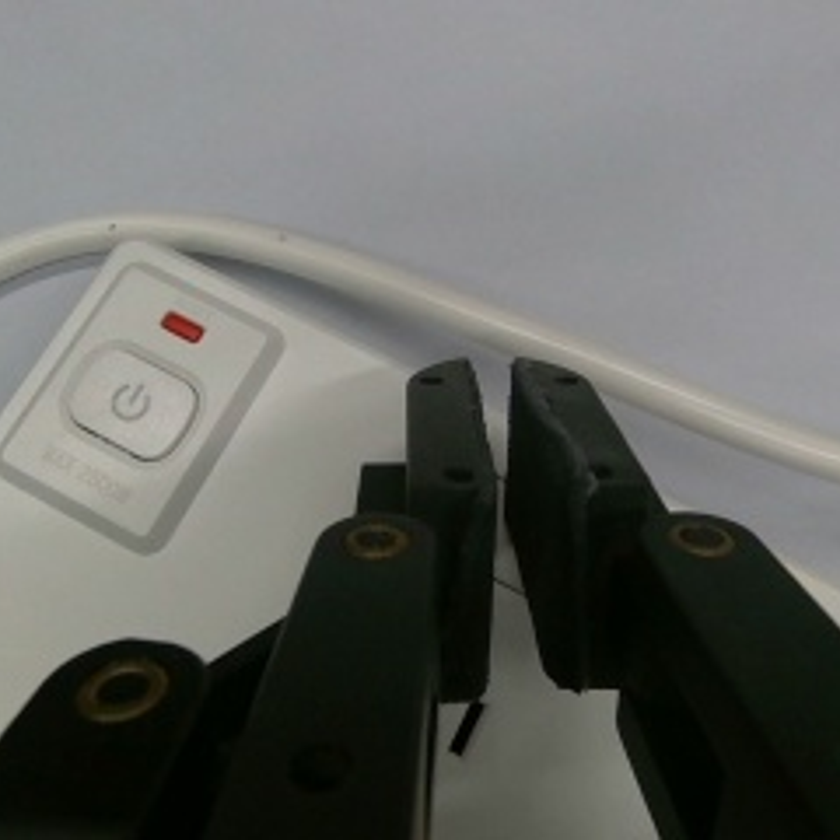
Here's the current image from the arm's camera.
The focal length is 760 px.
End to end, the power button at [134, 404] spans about 1.8 centimetres.
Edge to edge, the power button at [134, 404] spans 1.3 centimetres.
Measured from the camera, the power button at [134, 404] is 11.1 centimetres away.
